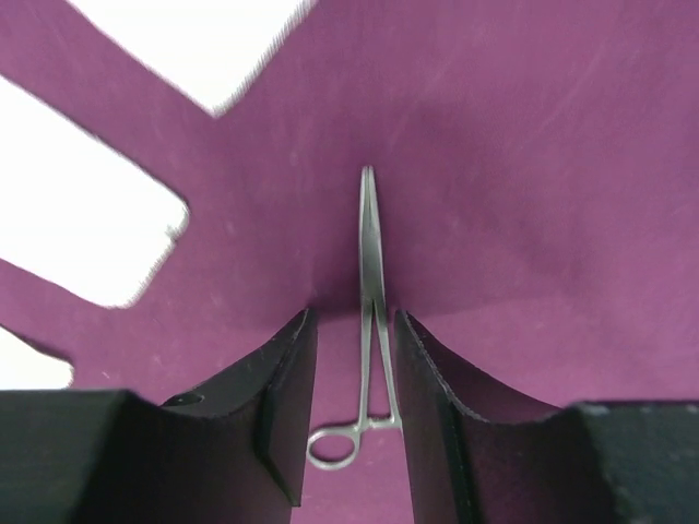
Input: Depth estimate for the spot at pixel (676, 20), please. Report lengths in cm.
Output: 10.6 cm
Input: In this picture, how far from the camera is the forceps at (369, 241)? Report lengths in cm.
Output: 13.4 cm
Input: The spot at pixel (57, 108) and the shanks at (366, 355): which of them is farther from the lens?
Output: the shanks at (366, 355)
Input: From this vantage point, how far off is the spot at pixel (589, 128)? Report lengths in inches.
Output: 4.7 in
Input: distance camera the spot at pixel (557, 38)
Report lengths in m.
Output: 0.107 m
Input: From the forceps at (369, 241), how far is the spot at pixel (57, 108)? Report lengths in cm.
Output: 9.0 cm
